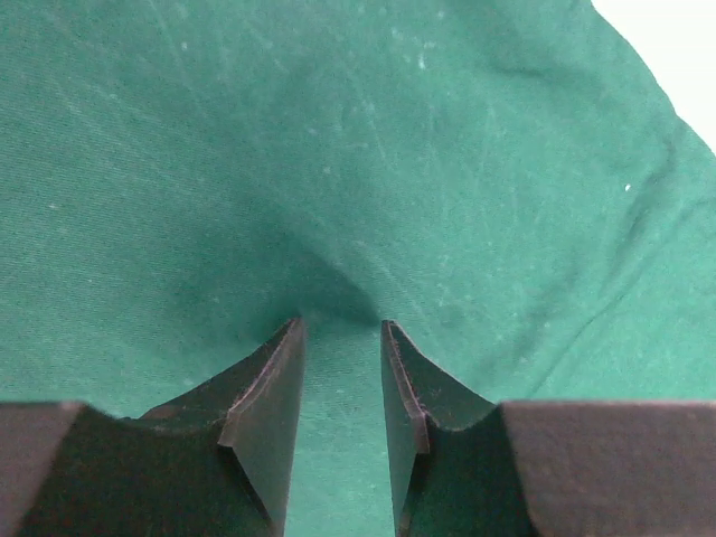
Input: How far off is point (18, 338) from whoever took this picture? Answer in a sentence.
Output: The depth of point (18, 338) is 0.132 m.
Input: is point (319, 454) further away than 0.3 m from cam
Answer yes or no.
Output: No
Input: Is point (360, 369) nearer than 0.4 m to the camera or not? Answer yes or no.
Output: Yes
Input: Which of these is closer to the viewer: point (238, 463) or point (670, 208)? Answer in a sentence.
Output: Between point (238, 463) and point (670, 208), the one that comes first in depth is point (238, 463).
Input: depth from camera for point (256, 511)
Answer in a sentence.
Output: From the look of it, point (256, 511) is 0.092 m from the camera.
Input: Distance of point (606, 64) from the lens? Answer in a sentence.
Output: From the look of it, point (606, 64) is 0.143 m from the camera.
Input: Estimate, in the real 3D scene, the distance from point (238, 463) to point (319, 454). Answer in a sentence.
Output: The distance separating point (238, 463) and point (319, 454) is roughly 0.095 m.
